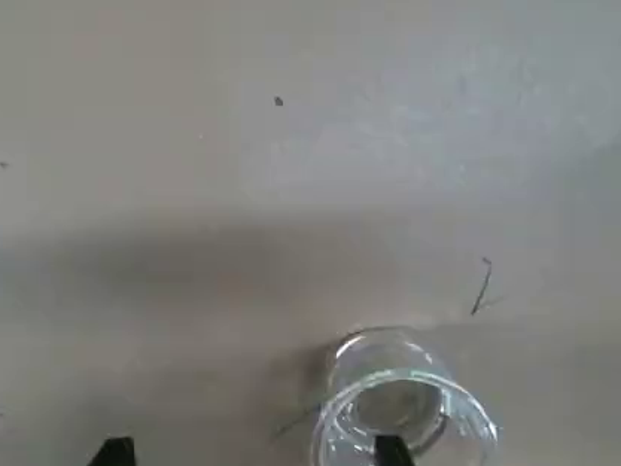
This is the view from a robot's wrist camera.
**How far off is the point at x=69, y=23 from whoever took this picture in millimetres? No need to be exact. Number only.**
202

**Say the depth of the point at x=492, y=375. Answer in millimetres. No need to be exact. Number only.**
209

**What's the depth to the point at x=338, y=224 in millimetres? No need to be exact. Number only.**
206

**Between the point at x=104, y=177 and the point at x=492, y=375, what's the distance in millimetres? No need to be exact. Number only.**
157

**What distance separates the point at x=465, y=119 from the camera in millimetres? No need to be exact. Number only.**
202

**Can you tell how far the point at x=104, y=177 is from the camera in millimetres? No need to be exact. Number only.**
206

